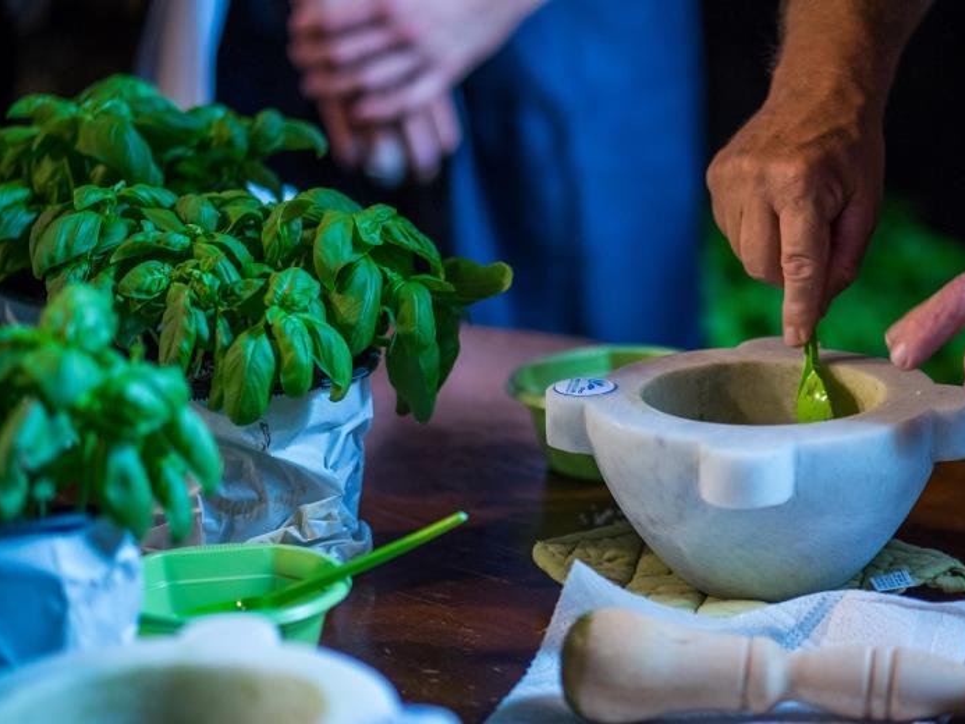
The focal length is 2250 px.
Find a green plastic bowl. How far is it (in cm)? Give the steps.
Pixel: (234, 584)
Edge pixels: (144, 585), (348, 586)
Size in the image = sqrt((348 - 144)^2 + (586 - 585)^2) = 204 px
True size ≈ 9.8 cm
Depth = focal length * true size / size in the image = 2250 * 9.8 / 204 = 108.1 cm
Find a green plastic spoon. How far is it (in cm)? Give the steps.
Pixel: (336, 572)
Edge pixels: (183, 613), (465, 518)
Size in the image = sqrt((465 - 183)^2 + (613 - 518)^2) = 298 px
True size ≈ 13.7 cm
Depth = focal length * true size / size in the image = 2250 * 13.7 / 298 = 103.4 cm
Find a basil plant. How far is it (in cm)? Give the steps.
Pixel: (270, 290)
Edge pixels: (38, 247), (457, 323)
Size in the image = sqrt((457 - 38)^2 + (323 - 247)^2) = 426 px
True size ≈ 21.6 cm
Depth = focal length * true size / size in the image = 2250 * 21.6 / 426 = 114.1 cm
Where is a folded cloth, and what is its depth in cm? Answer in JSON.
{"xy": [680, 595], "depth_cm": 117.3}
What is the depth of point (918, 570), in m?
1.19
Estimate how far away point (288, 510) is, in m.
1.18
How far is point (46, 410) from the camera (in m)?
0.91
